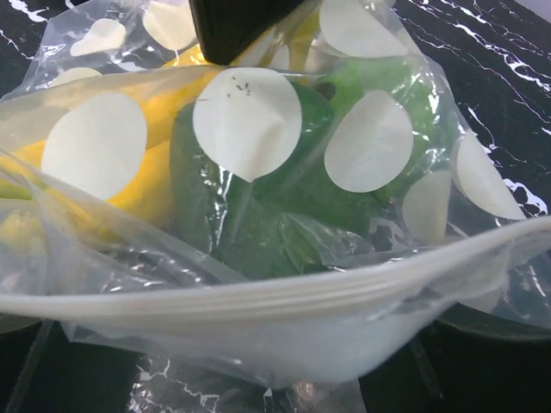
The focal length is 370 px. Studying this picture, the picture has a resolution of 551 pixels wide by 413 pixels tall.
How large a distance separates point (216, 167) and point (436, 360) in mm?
63

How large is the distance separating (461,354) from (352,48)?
0.090 meters

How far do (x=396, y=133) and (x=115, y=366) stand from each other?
10.5 cm

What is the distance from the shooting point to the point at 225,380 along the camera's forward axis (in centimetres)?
16.0

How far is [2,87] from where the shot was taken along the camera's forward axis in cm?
20.0

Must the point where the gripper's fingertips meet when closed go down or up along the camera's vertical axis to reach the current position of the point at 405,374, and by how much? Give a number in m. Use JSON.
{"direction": "down", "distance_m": 0.019}

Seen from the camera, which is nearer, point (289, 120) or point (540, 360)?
point (540, 360)

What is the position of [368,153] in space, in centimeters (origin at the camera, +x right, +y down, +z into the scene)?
(2.6, -1.5, 10.8)

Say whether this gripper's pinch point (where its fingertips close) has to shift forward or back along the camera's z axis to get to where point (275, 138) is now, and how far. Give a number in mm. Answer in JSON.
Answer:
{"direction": "back", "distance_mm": 51}

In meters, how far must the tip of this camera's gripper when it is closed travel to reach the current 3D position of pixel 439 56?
0.283

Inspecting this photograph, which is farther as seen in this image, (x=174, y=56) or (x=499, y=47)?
(x=499, y=47)

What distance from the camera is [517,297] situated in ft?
0.760

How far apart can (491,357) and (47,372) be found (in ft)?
0.254

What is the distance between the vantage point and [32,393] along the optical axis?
0.063 m

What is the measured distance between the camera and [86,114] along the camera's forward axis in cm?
9.3

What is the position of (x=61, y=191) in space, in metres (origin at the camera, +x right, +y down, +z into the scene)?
(-0.053, -0.004, 0.088)

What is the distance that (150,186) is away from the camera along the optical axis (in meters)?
0.091

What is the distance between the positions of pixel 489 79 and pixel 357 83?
0.943 feet

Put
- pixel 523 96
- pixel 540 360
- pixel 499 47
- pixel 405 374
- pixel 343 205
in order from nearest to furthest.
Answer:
pixel 540 360
pixel 405 374
pixel 343 205
pixel 523 96
pixel 499 47

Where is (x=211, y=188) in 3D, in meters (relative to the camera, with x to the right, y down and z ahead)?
(-0.016, -0.004, 0.091)

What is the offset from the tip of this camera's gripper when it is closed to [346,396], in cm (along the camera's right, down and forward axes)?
(4.5, 6.8, 2.3)

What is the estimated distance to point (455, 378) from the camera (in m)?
0.066

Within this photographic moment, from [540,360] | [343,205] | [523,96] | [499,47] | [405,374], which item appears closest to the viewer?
[540,360]

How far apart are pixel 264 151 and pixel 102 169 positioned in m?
0.041

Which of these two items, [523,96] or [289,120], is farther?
[523,96]

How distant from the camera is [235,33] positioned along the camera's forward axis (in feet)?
0.447

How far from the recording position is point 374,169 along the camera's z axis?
0.108 metres
